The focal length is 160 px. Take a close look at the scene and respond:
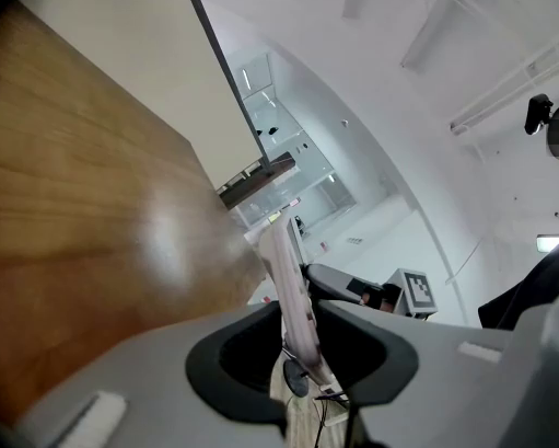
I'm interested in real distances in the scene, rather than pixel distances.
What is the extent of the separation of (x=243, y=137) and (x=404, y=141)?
1.834m

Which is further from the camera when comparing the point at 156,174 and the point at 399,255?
the point at 399,255

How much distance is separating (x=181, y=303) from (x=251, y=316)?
0.154 m

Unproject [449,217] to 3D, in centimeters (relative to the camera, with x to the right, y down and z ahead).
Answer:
(201.4, -7.6, 138.2)

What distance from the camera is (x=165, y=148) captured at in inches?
15.06

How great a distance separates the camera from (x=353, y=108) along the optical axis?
5.106 ft

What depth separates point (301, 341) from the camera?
8.1cm

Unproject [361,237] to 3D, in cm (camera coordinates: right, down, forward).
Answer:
(114.4, 18.8, 213.4)

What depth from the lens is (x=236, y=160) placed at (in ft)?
3.139

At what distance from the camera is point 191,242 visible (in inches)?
11.38

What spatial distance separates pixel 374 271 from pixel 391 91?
90.08 inches

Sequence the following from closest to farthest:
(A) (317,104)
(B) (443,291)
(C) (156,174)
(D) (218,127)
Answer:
(C) (156,174)
(D) (218,127)
(B) (443,291)
(A) (317,104)

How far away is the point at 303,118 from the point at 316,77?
6.231ft

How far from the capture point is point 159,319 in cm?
14.4

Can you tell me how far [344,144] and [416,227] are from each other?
2596 mm

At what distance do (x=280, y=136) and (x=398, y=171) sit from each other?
3.002 meters

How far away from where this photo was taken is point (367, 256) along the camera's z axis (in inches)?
62.08

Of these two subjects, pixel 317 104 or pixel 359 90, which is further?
pixel 317 104

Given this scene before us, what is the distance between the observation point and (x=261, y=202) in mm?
3663

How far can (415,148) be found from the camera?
1.460 meters

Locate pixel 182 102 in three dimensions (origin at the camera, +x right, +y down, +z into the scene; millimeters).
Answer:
(-325, -385, 432)

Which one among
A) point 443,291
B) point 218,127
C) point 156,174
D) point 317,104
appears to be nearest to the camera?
point 156,174

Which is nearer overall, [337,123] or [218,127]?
[218,127]
